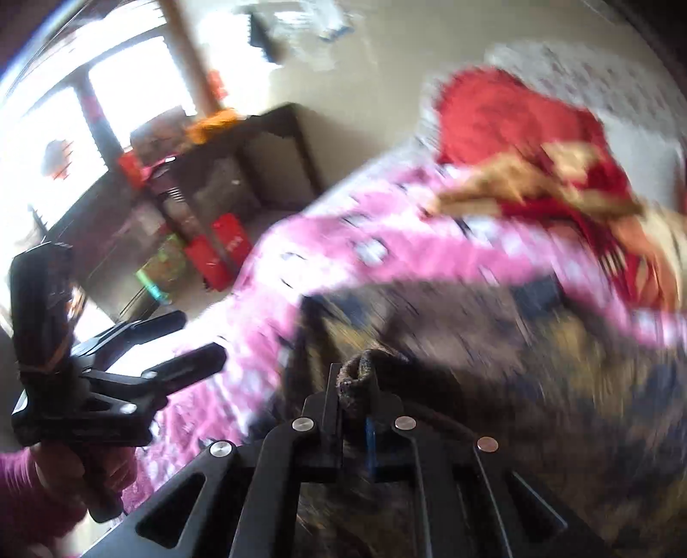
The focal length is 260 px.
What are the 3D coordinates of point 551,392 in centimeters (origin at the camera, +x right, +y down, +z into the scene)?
(12.3, 5.2, 11.7)

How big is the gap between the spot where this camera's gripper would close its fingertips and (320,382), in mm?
69

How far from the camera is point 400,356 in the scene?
173 mm

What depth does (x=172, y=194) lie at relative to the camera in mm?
1038

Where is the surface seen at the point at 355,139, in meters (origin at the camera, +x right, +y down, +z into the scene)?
(0.052, -0.891, 1.227)

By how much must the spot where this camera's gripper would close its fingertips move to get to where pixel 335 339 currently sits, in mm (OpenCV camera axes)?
(-9, -9, 78)

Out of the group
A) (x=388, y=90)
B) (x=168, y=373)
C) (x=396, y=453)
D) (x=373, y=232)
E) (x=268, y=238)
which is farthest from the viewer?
(x=388, y=90)

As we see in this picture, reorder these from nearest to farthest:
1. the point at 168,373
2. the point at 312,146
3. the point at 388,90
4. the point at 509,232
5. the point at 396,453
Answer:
the point at 396,453
the point at 168,373
the point at 509,232
the point at 388,90
the point at 312,146

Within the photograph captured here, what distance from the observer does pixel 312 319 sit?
0.222 meters

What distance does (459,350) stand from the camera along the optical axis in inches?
6.28

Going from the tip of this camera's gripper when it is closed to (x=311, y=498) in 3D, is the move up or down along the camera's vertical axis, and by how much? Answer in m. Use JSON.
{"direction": "down", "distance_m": 0.096}

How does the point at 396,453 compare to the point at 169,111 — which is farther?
the point at 169,111

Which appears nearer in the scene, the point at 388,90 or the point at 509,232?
the point at 509,232

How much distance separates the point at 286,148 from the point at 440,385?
5.881ft

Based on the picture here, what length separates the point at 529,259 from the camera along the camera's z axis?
184 mm

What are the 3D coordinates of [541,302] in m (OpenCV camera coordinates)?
(0.130, -0.002, 0.141)

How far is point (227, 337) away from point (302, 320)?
12.2 cm

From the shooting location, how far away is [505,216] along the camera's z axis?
0.681ft

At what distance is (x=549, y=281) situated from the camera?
14.2 cm

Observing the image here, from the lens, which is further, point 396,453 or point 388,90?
point 388,90

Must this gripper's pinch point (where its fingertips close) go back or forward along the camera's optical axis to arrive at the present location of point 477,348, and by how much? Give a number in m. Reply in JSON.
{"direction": "forward", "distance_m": 0.025}

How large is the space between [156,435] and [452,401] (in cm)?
30.0

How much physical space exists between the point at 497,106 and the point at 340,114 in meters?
1.005

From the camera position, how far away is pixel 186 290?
1.605m

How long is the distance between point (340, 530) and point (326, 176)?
173.2 cm

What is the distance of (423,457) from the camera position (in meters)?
0.063

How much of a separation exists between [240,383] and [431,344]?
0.582 ft
